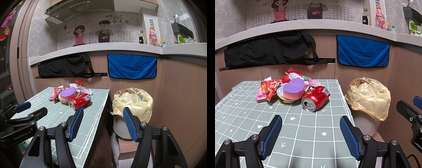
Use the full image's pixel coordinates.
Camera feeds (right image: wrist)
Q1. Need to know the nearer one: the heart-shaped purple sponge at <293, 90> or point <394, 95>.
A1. The heart-shaped purple sponge at <293, 90>

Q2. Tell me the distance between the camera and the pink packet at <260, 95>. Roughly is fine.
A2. Roughly 38 cm

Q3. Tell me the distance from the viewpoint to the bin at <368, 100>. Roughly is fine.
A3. Roughly 40 cm

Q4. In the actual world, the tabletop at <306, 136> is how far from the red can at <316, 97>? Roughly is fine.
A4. Roughly 13 cm

